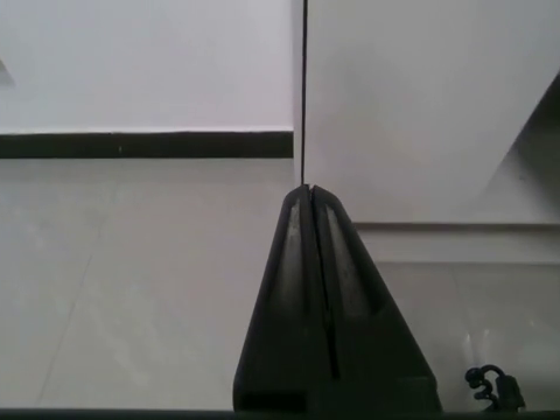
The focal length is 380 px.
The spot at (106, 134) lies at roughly 67.1 centimetres from the camera.
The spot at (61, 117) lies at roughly 65.0 centimetres from the camera.
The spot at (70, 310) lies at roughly 55.2 centimetres from the camera.
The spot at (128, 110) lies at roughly 64.0 centimetres from the camera.
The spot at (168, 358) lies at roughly 51.2 centimetres from the camera.
